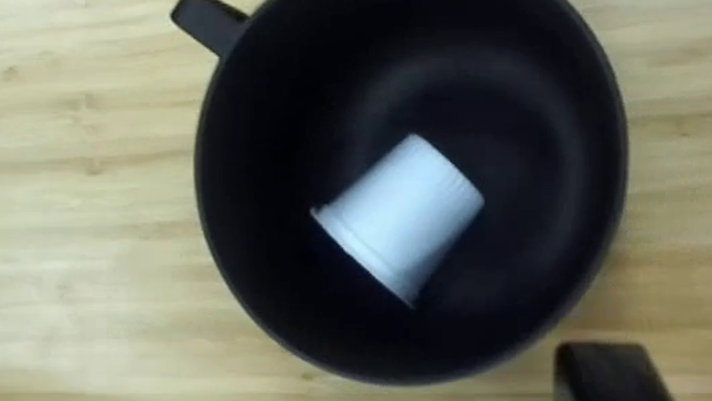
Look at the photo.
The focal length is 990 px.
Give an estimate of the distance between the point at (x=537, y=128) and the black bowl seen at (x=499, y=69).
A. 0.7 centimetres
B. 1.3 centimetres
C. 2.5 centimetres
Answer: C. 2.5 centimetres
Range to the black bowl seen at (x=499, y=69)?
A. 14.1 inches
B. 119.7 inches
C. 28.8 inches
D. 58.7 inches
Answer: A. 14.1 inches
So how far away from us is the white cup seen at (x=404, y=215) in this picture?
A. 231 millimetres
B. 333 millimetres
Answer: B. 333 millimetres
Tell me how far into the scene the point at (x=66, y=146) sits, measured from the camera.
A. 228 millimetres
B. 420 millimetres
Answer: B. 420 millimetres
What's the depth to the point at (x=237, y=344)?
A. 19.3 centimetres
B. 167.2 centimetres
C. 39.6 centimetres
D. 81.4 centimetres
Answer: C. 39.6 centimetres
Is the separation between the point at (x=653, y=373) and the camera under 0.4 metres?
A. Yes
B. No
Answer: A. Yes
